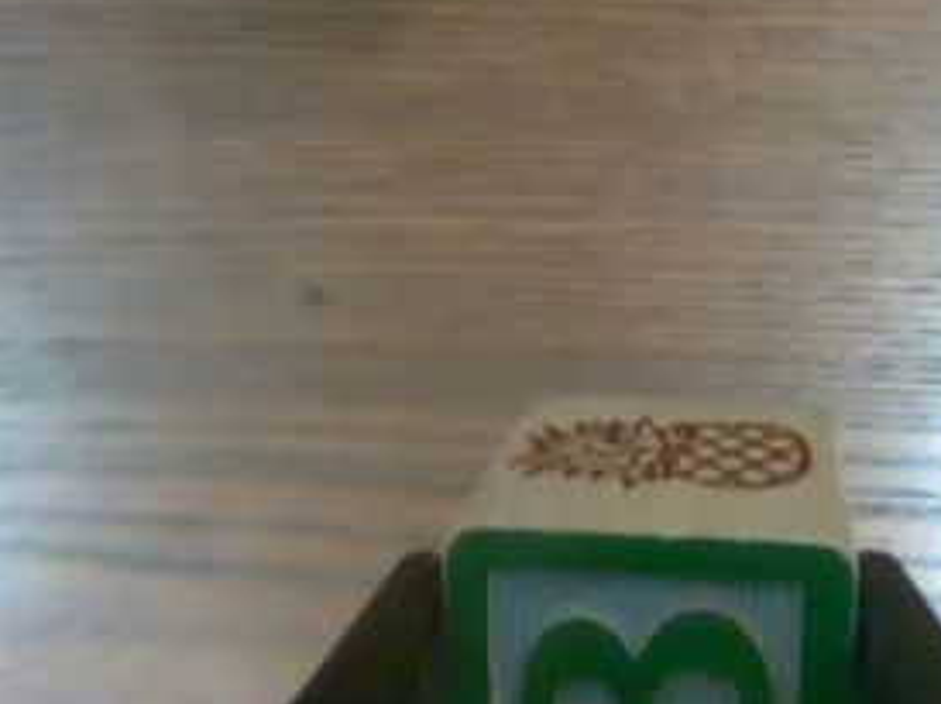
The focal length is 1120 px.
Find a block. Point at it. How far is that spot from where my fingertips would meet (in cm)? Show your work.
Where the fingertips would meet: pixel (640, 615), depth ≈ 9.5 cm
Block: pixel (647, 551), depth ≈ 7.1 cm
Ahead = object depth - fingertip depth = 7.1 - 9.5 = -2.4 cm
Right of the fingertips ≈ 0.1 cm
Down from the fingertips ≈ -1.3 cm
Straight-line distance = √(ahead² + right² + down²) = √((-2.4)² + 0.1² + (-1.3)²) = 2.7 cm
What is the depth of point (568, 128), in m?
0.16
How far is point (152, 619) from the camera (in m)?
0.19
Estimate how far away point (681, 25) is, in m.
0.15
